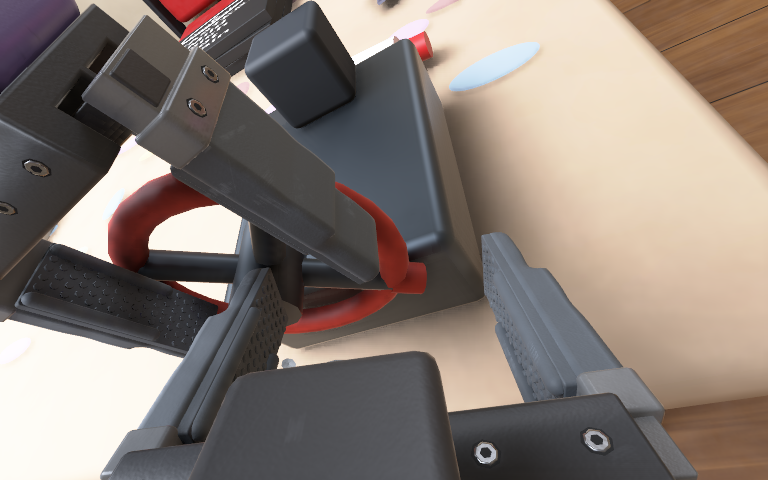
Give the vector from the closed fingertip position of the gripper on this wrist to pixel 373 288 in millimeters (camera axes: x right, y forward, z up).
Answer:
(-4, 47, -10)

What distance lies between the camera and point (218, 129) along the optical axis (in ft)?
0.296

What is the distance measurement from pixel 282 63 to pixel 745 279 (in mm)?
333

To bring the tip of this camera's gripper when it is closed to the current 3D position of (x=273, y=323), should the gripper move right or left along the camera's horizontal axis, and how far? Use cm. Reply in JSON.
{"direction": "left", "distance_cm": 4.2}

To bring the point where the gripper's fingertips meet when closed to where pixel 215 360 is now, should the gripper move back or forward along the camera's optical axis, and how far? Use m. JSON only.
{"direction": "back", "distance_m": 0.050}

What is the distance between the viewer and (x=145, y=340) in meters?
0.162

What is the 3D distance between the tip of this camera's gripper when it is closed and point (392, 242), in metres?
0.023

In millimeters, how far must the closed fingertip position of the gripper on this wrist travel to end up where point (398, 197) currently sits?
93

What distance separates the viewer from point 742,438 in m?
0.687

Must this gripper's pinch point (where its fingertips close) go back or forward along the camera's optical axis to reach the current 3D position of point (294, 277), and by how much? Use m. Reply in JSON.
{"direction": "forward", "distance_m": 0.029}

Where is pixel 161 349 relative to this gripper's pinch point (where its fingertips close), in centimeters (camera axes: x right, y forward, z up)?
(-9.9, 1.2, -3.3)

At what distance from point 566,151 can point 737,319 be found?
0.160 metres

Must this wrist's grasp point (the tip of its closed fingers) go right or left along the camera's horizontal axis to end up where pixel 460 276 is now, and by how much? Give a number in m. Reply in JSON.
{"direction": "right", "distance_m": 0.050}

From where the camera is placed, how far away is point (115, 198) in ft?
2.470

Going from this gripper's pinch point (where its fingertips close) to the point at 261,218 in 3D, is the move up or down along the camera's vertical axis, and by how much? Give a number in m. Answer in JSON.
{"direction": "up", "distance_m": 0.023}

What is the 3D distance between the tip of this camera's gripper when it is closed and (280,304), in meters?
0.043

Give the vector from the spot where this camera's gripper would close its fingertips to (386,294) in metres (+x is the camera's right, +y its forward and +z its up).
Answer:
(0.003, 0.054, -0.015)

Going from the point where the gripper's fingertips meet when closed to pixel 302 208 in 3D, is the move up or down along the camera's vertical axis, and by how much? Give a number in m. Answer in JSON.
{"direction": "up", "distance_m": 0.025}

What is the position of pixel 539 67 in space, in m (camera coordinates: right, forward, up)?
(0.154, 0.367, 0.170)

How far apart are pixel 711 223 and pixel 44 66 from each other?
31.1cm
